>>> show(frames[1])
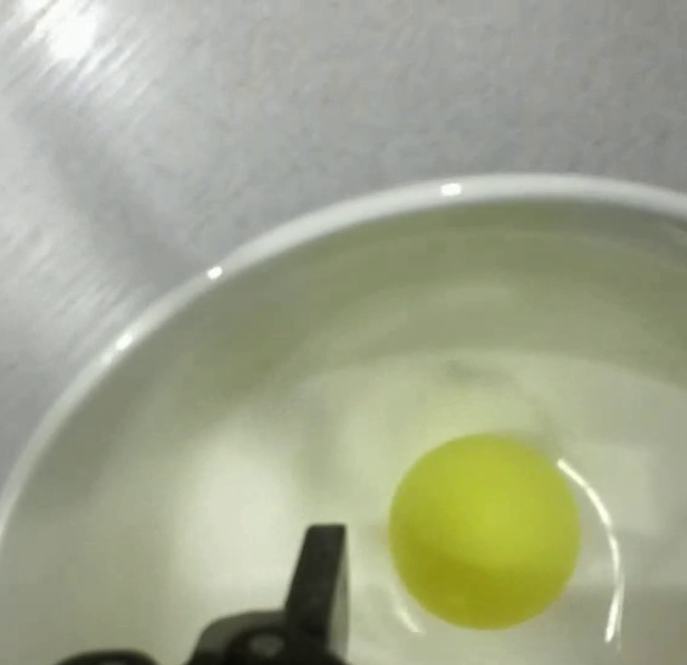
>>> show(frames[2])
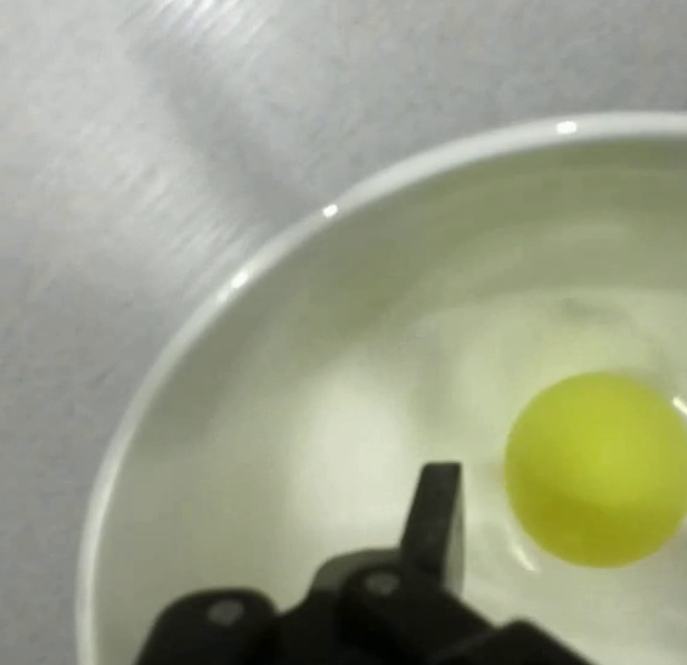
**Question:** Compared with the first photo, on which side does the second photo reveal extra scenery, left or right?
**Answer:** left

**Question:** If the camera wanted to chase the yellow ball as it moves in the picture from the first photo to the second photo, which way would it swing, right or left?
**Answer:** right

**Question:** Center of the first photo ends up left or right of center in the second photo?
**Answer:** right

